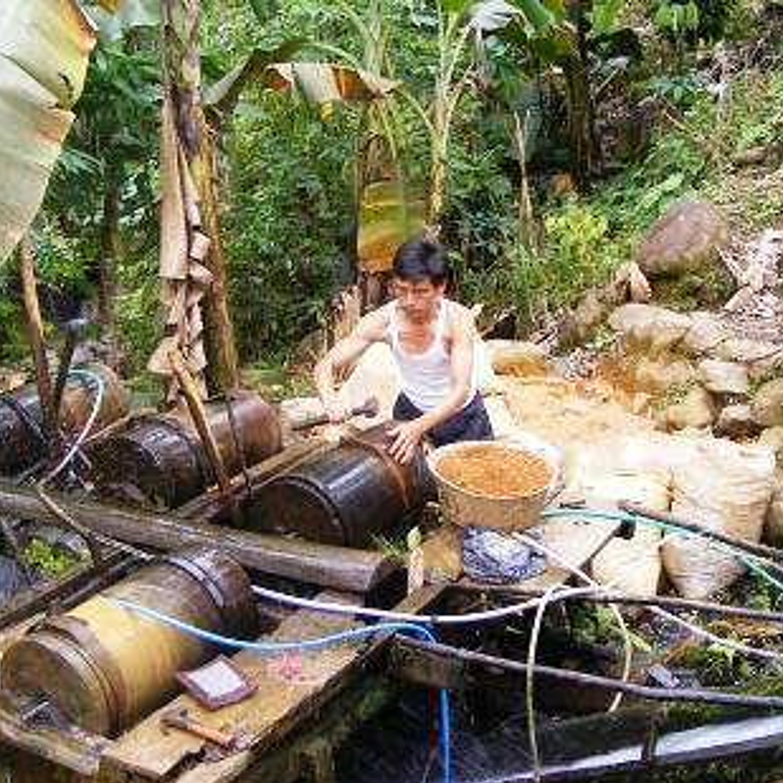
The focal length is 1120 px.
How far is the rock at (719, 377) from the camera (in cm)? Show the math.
Opposite edges: (696, 375), (749, 379)
Actual span ≈ 33.1 cm
Span in pixels = sqrt((749 - 696)^2 + (379 - 375)^2) = 53 px
Depth = focal length * actual span / span in pixels = 1120 * 33.1 / 53 = 699.5 cm
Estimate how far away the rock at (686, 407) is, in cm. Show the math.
Opposite edges: (664, 410), (716, 410)
Actual span ≈ 32.8 cm
Span in pixels = 716 - 664 = 52 px
Depth = focal length * actual span / span in pixels = 1120 * 32.8 / 52 = 706.5 cm
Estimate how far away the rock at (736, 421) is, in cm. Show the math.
Opposite edges: (712, 427), (759, 427)
Actual span ≈ 29.0 cm
Span in pixels = 759 - 712 = 47 px
Depth = focal length * actual span / span in pixels = 1120 * 29.0 / 47 = 691.1 cm
